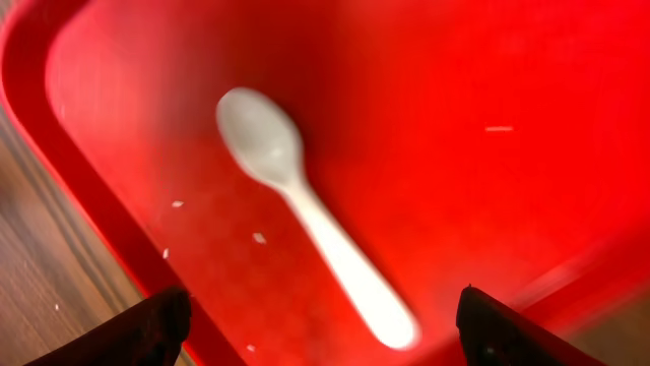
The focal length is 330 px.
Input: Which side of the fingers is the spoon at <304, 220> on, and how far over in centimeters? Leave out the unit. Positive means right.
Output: -1.0
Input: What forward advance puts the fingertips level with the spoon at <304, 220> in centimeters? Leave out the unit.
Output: 7.7
